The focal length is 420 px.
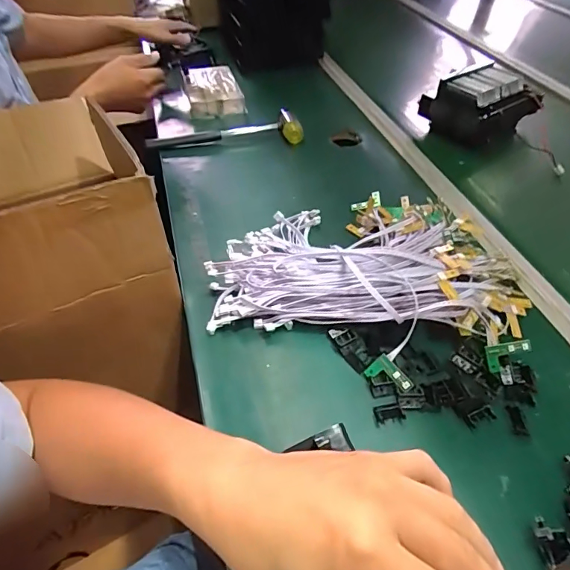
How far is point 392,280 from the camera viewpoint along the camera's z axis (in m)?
0.455

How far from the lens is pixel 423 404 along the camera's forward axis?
1.328 ft

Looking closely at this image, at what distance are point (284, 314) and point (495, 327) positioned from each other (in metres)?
0.230

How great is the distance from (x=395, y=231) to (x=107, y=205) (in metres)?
0.332

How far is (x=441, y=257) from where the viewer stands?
1.592 feet

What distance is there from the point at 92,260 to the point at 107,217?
0.161 ft

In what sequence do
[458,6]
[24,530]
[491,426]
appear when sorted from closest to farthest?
[491,426] → [24,530] → [458,6]

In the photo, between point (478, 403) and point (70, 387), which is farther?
point (478, 403)

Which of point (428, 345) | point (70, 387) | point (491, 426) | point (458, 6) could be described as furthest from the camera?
point (458, 6)

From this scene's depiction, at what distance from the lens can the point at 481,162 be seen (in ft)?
2.394

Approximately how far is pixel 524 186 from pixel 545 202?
0.043 meters

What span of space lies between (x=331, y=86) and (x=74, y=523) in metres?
0.973

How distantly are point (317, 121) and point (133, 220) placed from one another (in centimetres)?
49.3

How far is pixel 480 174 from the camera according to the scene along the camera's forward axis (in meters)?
0.734

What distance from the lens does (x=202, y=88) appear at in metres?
0.891

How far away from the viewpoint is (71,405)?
0.308 m

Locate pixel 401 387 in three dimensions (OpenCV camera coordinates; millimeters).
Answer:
(114, 101, 414)

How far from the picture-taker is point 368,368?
16.82 inches

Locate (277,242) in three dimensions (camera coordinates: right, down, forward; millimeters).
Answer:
(-9, -54, 531)

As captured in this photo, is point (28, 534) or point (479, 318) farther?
point (28, 534)

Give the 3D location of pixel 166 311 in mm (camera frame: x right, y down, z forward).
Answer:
(-139, 31, 494)

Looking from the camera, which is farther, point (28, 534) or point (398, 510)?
point (28, 534)

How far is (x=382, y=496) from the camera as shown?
17.3cm
